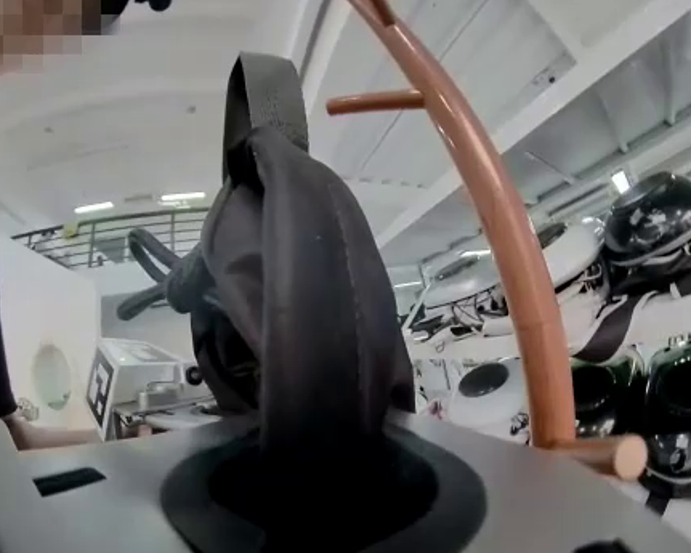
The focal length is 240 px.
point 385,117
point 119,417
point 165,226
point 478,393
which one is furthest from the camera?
point 165,226

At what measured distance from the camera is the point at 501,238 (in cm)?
14.8

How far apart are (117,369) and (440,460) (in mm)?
210

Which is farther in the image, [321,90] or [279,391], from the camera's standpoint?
[321,90]

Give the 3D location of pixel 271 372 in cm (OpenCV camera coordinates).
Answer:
(-2.2, 3.0, 7.0)

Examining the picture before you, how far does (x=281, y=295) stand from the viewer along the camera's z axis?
0.076 m

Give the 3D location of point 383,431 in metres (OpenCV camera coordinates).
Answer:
(0.015, 0.056, 0.080)

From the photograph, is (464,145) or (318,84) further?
(318,84)

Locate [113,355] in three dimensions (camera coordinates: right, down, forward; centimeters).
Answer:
(-18.4, 6.3, 14.0)

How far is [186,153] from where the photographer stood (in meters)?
3.982

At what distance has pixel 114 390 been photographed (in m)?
0.125

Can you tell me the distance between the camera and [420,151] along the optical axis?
83.48 inches

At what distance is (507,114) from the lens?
5.627 feet

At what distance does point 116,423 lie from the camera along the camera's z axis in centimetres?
12.0

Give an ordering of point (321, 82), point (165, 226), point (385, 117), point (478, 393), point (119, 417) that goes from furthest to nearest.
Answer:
point (165, 226)
point (385, 117)
point (321, 82)
point (478, 393)
point (119, 417)

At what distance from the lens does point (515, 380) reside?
709mm

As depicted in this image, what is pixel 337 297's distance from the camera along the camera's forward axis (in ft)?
0.278

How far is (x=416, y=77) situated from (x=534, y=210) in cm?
109.6

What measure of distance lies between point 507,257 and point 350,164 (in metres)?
2.208

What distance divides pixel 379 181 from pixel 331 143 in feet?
3.708

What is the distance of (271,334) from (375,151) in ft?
7.408

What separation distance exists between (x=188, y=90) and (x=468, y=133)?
4892mm

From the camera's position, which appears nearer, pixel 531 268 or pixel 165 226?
pixel 531 268
